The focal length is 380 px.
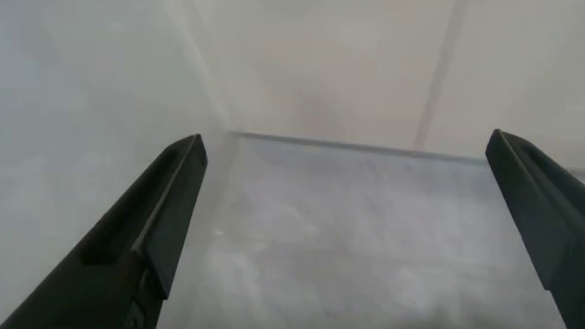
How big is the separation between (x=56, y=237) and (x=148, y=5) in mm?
344

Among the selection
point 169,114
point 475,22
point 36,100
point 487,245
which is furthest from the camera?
point 487,245

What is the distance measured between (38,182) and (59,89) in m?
0.107

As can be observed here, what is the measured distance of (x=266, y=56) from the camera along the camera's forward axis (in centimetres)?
67.1

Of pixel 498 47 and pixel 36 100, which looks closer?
pixel 36 100

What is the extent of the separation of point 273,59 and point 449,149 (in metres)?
0.431

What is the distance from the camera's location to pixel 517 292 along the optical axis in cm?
77.6

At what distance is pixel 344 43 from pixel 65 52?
15.21 inches

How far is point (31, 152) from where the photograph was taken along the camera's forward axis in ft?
1.387

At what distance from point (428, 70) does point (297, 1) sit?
0.246 meters

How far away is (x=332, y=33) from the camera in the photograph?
1.951ft

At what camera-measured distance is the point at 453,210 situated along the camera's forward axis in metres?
0.888

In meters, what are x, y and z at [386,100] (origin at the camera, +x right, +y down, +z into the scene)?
(0.180, -0.123, 0.712)

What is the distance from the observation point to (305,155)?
3.326 ft

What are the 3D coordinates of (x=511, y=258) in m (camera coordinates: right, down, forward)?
(0.496, 0.213, 0.814)

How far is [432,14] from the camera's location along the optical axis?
0.525 meters

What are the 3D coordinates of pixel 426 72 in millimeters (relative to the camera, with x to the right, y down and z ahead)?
(227, -157, 625)

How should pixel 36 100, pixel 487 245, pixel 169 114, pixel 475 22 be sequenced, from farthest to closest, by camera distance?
pixel 487 245
pixel 169 114
pixel 475 22
pixel 36 100

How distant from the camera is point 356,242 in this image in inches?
34.77

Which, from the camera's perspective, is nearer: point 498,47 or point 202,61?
point 498,47

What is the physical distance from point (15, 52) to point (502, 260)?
92.4cm

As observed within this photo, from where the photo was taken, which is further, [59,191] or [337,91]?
[337,91]

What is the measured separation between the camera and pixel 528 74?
580mm
